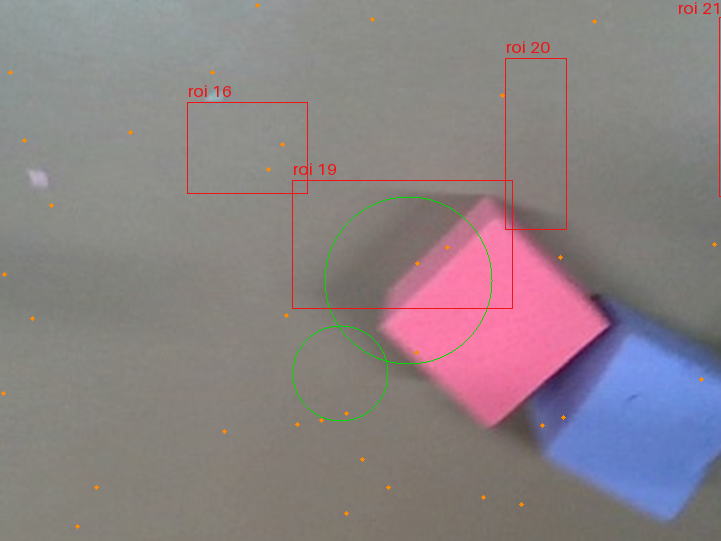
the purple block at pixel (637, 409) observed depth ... 32.9cm
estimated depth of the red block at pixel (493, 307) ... 32.8cm
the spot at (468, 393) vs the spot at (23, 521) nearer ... The spot at (468, 393)
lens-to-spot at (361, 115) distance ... 37.8cm
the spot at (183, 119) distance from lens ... 38.4cm
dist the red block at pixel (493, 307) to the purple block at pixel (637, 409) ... 6.7cm
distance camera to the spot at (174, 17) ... 37.5cm
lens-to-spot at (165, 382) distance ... 41.3cm
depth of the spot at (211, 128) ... 38.4cm
